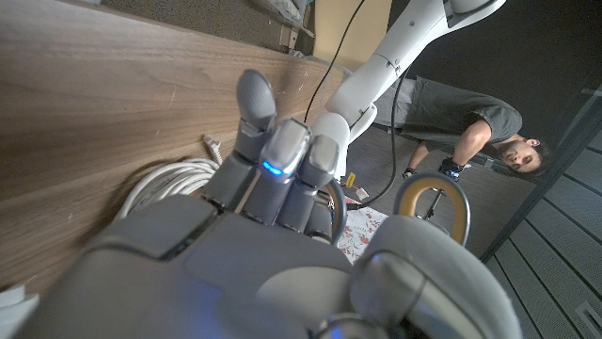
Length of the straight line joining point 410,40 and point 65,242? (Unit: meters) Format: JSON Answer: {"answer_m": 0.54}
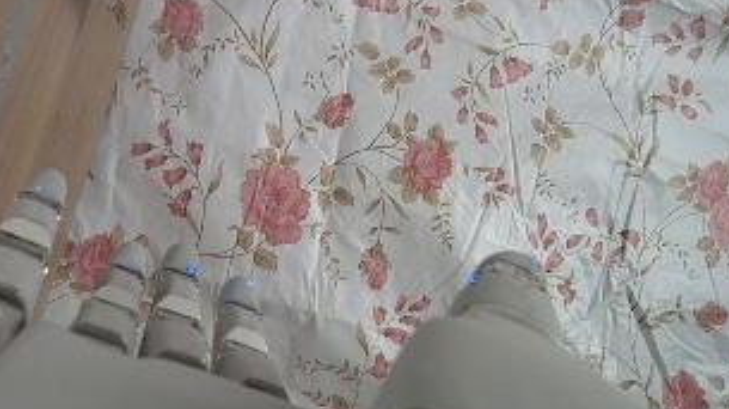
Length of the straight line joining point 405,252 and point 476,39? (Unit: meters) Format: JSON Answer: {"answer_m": 0.25}
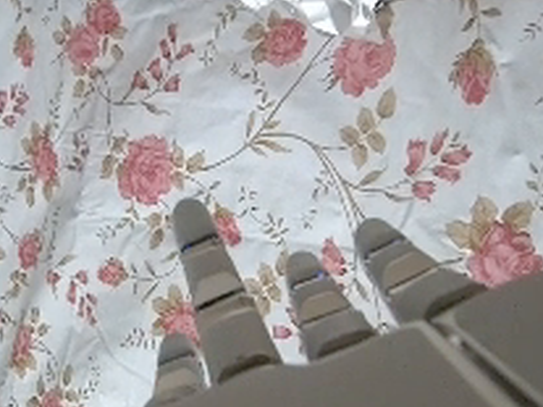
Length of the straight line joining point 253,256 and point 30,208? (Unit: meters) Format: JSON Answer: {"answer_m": 0.36}
